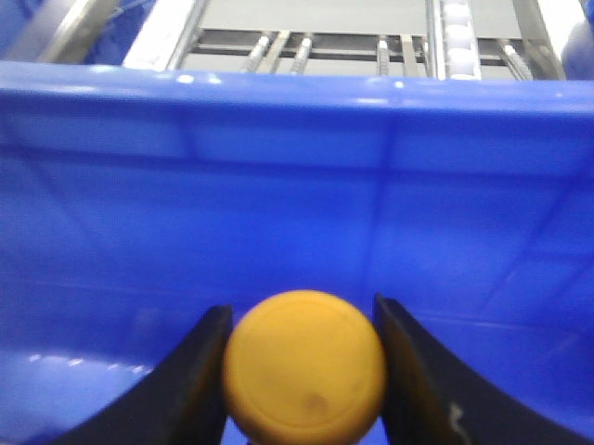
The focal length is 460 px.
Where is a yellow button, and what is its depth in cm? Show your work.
Position in the image: (303, 365)
Edges: (224, 367), (384, 367)
Apparent size = 384 − 224 = 160 px
True size ≈ 3.5 cm
Distance = focal length × true size ÷ apparent size = 460 × 3.5 ÷ 160 = 10.1 cm
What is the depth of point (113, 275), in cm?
27.1
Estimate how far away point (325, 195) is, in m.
0.18
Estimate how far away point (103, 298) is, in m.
0.28
